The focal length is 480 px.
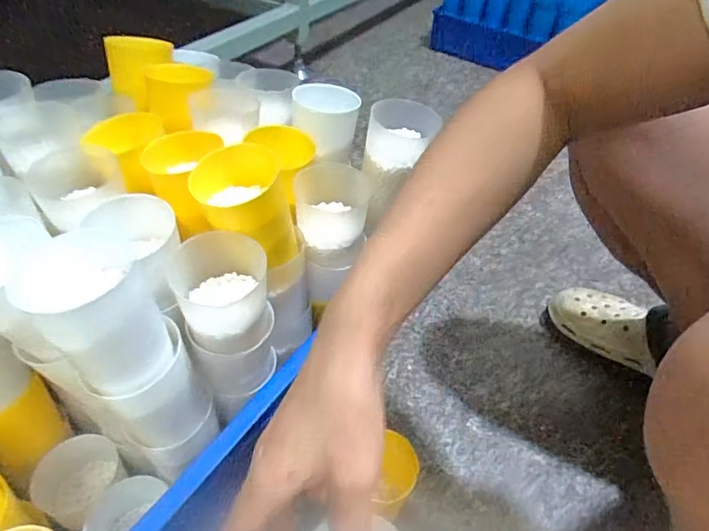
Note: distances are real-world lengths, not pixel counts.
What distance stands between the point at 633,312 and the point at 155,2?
1.253 metres

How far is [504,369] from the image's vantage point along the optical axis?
616 millimetres

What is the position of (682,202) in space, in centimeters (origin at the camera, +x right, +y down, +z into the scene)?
(26.5, -5.1, 39.0)

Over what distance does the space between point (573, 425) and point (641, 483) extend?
8.3cm

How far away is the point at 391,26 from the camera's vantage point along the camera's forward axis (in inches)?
53.72

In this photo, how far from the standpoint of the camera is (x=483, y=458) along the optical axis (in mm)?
537

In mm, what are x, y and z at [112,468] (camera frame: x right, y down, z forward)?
(-216, 181, 433)

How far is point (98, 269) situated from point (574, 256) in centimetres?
68.5

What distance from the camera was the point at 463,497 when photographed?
0.502 m

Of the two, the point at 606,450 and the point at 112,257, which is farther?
the point at 606,450

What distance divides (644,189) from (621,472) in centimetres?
31.7

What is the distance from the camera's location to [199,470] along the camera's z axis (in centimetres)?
35.3

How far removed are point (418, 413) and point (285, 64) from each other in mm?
931

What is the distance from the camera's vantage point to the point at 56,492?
42.2 centimetres

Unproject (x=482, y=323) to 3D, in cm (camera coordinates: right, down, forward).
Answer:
(17.8, 8.1, 67.3)

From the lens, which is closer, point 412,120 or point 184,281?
point 184,281

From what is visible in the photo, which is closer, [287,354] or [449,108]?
[287,354]

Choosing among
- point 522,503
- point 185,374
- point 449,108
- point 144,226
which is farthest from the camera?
point 449,108

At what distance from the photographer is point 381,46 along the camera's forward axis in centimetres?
127.8

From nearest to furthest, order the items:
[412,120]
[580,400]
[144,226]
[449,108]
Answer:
[144,226] < [412,120] < [580,400] < [449,108]

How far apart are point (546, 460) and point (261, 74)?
1.698 ft

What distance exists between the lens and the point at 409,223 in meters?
0.273

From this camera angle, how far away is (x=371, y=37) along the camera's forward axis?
51.22 inches
